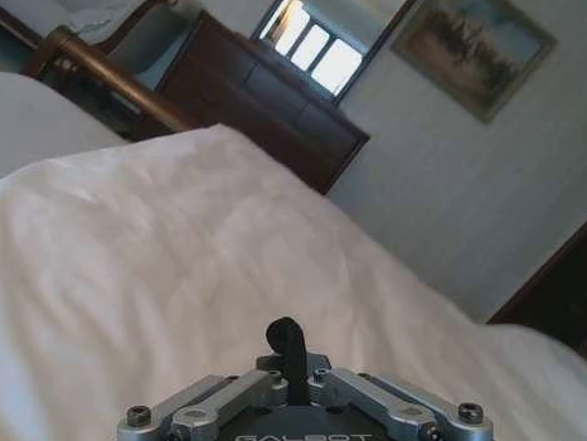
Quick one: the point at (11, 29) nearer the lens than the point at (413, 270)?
yes
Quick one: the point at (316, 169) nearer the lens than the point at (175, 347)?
no
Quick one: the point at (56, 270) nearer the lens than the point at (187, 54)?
yes
